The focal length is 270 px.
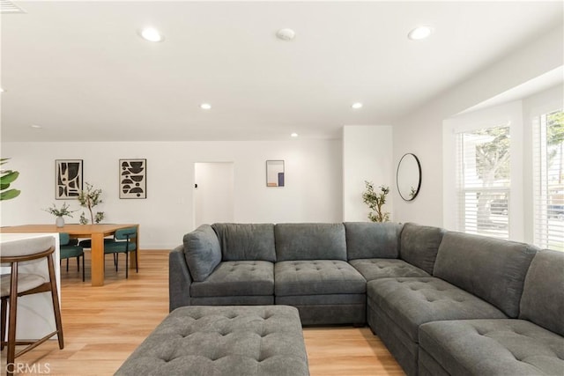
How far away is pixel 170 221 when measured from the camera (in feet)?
19.9

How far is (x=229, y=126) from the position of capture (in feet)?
15.7

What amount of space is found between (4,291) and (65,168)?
5290 mm

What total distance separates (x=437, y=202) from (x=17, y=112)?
6.12 m

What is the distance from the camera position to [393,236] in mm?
3166

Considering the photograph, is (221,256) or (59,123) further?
(59,123)

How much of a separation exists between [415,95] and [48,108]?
4995mm

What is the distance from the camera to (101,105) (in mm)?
3621

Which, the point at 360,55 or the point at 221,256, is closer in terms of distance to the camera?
the point at 360,55

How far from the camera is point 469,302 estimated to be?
6.00ft

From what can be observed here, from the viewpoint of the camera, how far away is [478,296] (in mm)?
1933

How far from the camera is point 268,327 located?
1520 mm

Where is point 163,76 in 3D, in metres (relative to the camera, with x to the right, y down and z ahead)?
(-1.20, -1.14, 2.72)

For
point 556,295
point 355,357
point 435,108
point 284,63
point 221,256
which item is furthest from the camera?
point 435,108

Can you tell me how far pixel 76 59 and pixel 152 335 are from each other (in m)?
2.42

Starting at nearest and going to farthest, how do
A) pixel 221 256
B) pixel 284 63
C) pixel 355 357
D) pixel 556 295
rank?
pixel 556 295 < pixel 355 357 < pixel 284 63 < pixel 221 256

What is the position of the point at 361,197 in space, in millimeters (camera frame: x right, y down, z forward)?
(1442, 175, 4848)

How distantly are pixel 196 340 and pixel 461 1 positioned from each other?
253 centimetres

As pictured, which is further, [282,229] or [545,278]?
[282,229]

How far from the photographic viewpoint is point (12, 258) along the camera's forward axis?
1784 millimetres

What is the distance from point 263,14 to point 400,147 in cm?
359

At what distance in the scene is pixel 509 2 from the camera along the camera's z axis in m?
1.71

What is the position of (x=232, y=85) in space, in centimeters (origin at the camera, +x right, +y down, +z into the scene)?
(-55, -114, 299)
